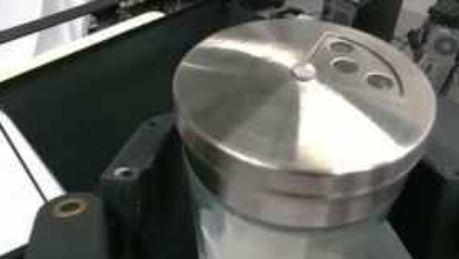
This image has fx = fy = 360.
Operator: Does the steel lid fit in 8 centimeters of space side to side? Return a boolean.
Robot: true
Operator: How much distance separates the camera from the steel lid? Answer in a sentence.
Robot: The z-distance from the camera to the steel lid is 5.5 centimeters.
